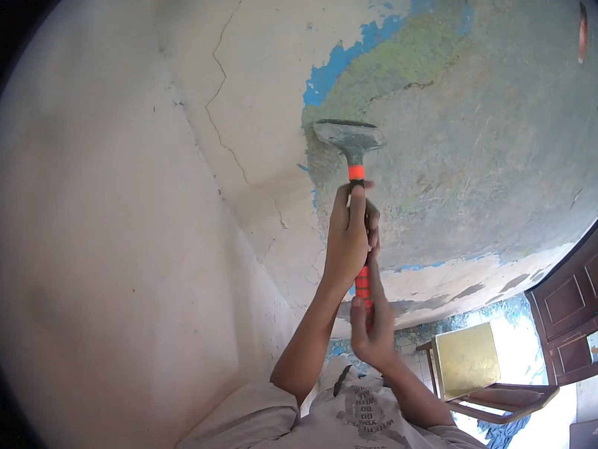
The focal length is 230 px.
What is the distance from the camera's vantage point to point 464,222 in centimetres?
48.5

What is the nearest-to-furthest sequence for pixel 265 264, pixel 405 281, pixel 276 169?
pixel 276 169 < pixel 265 264 < pixel 405 281

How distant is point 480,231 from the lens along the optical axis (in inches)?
20.42

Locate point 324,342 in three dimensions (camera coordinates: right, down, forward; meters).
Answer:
(0.034, 0.176, 0.313)

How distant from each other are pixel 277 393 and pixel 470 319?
5.649 feet

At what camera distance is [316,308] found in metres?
0.296

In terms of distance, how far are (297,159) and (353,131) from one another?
0.337ft

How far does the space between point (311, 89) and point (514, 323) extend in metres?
2.170

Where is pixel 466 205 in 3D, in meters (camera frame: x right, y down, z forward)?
(0.390, -0.050, 0.436)

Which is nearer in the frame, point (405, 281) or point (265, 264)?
point (265, 264)

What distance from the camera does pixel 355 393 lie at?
0.399m

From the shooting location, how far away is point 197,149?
333mm

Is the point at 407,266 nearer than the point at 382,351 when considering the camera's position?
No

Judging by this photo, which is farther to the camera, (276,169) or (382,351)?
(276,169)

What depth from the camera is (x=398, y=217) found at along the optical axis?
18.48 inches

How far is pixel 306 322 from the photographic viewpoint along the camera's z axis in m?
0.308

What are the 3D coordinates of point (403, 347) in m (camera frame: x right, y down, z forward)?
(0.691, 0.843, 1.290)

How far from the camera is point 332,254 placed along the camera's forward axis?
28.8 cm

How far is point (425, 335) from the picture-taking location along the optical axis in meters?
1.309

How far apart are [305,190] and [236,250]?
19.2 cm

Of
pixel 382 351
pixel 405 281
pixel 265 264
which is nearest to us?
pixel 382 351

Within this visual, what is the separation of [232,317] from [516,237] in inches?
36.26

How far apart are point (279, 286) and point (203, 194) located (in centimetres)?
44.8
